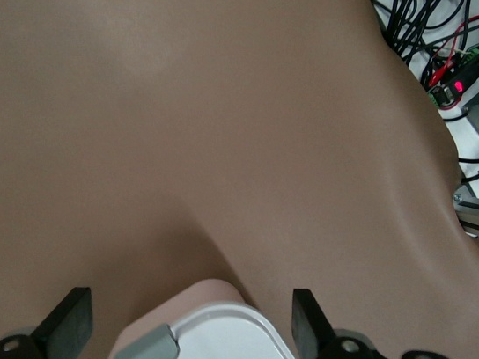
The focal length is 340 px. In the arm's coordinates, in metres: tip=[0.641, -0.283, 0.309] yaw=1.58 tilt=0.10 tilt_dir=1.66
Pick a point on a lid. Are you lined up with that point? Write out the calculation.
Lid: pixel (224, 343)
Spot straight below the gripper: (184, 205)
Error right in the image ~ 0.035 m
Error up in the image ~ -0.115 m
Image right, in the arm's axes = (cos(yaw), sin(yaw)) = (cos(1.58), sin(1.58)) = (-0.009, 1.000)
Image up, in the arm's axes = (-sin(yaw), cos(yaw)) = (-1.000, -0.009)
Move = error right * image right + error up * image up = 0.035 * (-0.009, 1.000) + (-0.115) * (-1.000, -0.009) = (0.115, 0.036) m
Goal = tip + move = (0.641, -0.283) + (0.115, 0.036) = (0.756, -0.247) m
Distance to move = sqrt(0.115**2 + 0.036**2) = 0.121 m
Lined up (within 0.02 m)? 0.121 >= 0.02, so no
